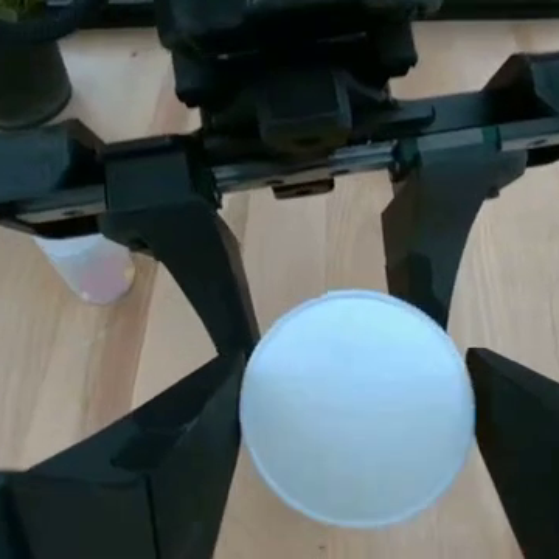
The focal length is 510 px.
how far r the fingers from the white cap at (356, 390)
1.3 centimetres
